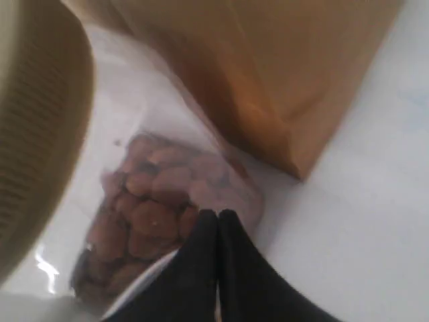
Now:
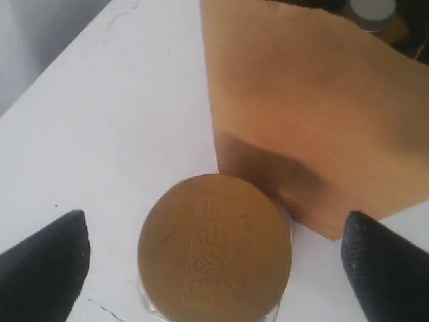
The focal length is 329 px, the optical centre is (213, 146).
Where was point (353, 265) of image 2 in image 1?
on the gripper
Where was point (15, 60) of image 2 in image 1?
out of view
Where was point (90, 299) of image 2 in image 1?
out of view
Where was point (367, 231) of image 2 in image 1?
on the gripper
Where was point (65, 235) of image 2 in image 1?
on the gripper
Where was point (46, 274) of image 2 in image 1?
on the gripper
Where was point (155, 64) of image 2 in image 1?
out of view
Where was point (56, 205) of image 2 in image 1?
out of view
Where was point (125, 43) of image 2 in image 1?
out of view
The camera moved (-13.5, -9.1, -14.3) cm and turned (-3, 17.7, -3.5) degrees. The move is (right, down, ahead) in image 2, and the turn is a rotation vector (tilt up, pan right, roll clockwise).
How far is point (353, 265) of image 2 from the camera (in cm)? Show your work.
Same point in image 1: it moves with the camera, so can't triangulate
Estimated depth ≈ 11.2 cm
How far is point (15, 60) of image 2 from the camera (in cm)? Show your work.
Same point in image 1: out of view, so can't triangulate
Estimated depth ≈ 47.7 cm
